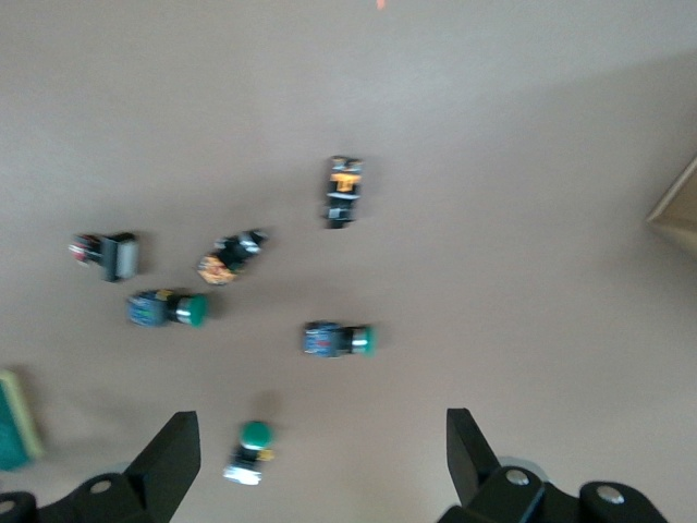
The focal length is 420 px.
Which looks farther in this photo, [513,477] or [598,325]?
[598,325]

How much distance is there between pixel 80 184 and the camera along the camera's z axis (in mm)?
451

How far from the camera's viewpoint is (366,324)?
0.512 meters

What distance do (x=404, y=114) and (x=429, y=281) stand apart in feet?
0.625

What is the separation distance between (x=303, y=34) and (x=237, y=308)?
0.307 m

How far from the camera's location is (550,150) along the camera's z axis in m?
0.463

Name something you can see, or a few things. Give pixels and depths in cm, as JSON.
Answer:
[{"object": "green-capped push buttons", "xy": [339, 341], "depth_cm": 49.1}]

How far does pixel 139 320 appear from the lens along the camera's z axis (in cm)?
47.1

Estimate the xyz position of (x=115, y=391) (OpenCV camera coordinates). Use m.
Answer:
(-0.295, 0.161, 0.524)

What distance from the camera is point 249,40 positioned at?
41.9 centimetres

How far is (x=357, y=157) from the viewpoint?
456 millimetres

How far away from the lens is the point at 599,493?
3.77 inches

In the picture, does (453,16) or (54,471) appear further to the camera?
(54,471)

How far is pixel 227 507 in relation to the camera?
1.912 feet

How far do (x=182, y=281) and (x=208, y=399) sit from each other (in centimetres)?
15.9

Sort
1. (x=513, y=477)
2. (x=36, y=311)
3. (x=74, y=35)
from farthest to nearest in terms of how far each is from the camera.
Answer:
1. (x=36, y=311)
2. (x=74, y=35)
3. (x=513, y=477)

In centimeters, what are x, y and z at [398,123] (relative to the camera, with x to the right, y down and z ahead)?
(5.0, -14.8, 44.8)

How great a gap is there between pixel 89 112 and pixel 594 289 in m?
0.603
